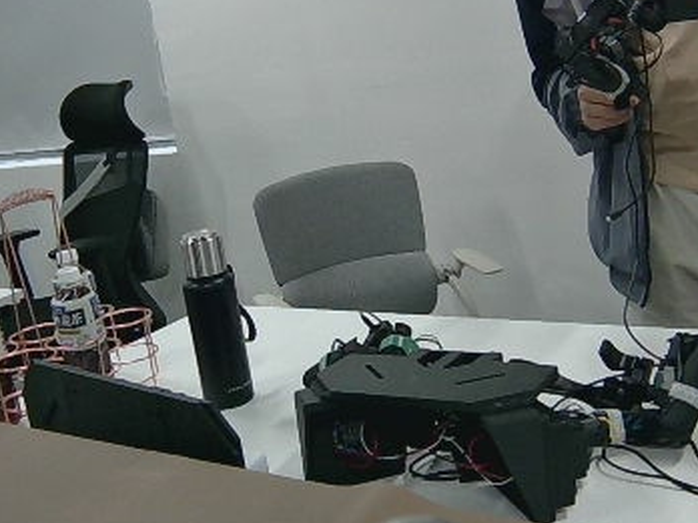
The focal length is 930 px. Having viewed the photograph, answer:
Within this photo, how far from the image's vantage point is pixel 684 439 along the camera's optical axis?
971mm

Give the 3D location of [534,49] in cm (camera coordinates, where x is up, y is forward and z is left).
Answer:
(36.2, 157.7, -31.6)

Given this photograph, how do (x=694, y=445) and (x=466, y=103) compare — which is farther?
(x=466, y=103)

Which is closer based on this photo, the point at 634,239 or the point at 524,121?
the point at 634,239

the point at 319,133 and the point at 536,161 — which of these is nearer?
the point at 536,161

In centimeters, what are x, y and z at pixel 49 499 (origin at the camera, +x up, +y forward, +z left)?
(-22.1, 85.7, 27.7)

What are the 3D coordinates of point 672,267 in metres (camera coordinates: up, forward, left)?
(-0.010, 1.565, -0.543)

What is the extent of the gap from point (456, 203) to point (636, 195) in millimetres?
1228

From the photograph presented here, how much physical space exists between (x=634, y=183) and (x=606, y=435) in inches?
28.16

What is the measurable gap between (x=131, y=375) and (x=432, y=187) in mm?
1554

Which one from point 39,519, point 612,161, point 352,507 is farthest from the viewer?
point 612,161

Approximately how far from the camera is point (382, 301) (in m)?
2.334

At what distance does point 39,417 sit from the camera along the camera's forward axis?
3.709ft

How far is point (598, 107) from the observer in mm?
1454

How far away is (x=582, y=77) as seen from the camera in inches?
49.42

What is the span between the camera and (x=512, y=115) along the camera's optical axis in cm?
260.4

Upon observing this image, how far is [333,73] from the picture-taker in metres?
2.858

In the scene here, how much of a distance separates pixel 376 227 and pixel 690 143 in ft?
3.347

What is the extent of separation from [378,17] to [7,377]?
1.805 metres

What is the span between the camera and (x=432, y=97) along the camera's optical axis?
2.714 meters

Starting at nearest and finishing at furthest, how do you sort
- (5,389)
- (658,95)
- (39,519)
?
1. (39,519)
2. (5,389)
3. (658,95)

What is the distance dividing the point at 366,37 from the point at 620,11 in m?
1.621

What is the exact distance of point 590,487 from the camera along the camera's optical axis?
3.072ft
